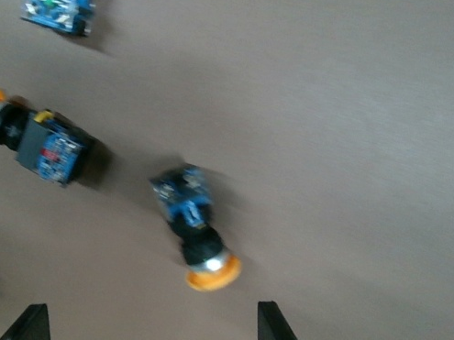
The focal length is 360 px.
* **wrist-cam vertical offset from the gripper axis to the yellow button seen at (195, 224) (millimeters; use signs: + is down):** -26
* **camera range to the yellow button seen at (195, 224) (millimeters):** 218
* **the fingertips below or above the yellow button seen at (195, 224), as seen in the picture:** below
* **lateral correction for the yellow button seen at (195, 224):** right
